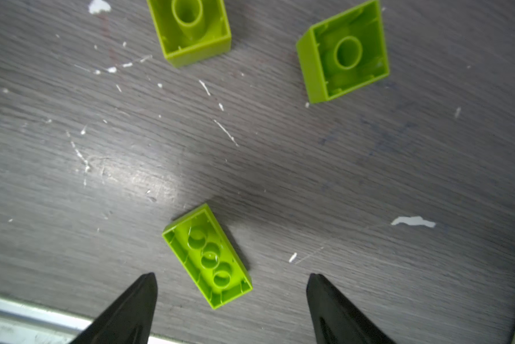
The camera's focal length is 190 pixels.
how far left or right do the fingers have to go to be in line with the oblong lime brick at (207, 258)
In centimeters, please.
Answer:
2.0 centimeters to the left
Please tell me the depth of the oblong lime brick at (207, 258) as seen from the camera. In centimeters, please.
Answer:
About 13.0 centimeters
